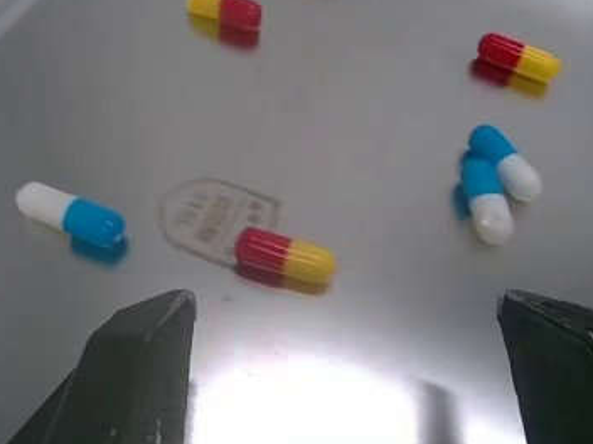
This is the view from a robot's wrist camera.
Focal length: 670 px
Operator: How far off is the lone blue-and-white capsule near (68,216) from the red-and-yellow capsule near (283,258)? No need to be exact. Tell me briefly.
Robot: Around 0.04 m, point to point.
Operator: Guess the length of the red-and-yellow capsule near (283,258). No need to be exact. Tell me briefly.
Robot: About 0.02 m, I think.
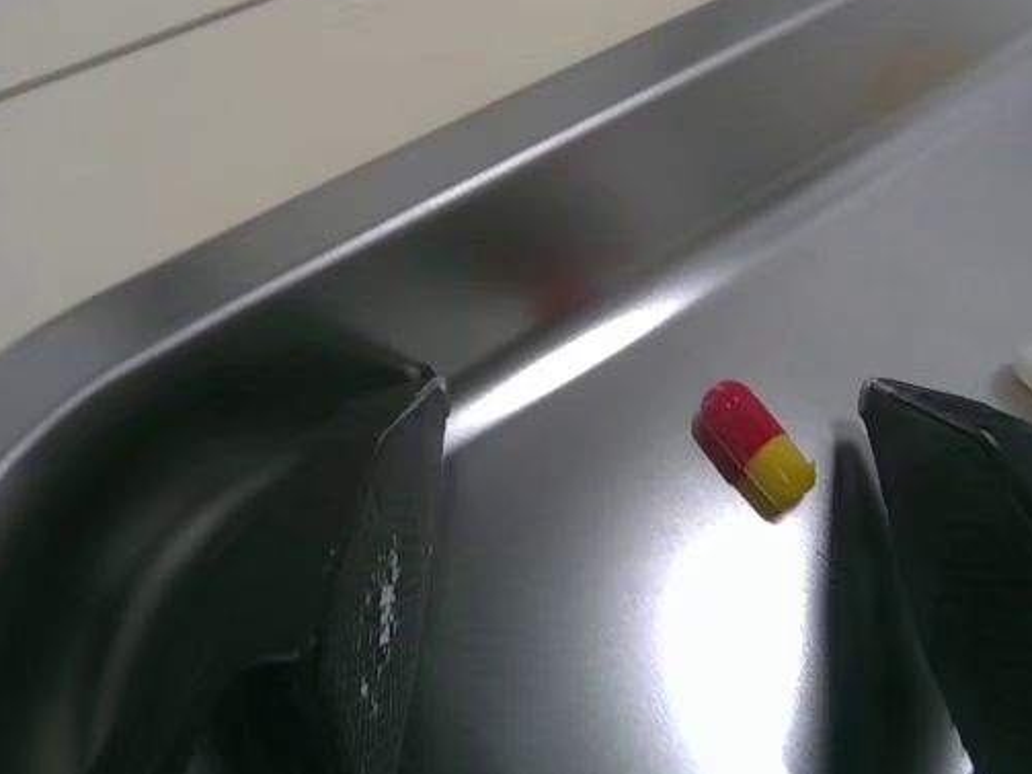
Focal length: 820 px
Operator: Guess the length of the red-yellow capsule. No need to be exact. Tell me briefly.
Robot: About 0.02 m, I think.
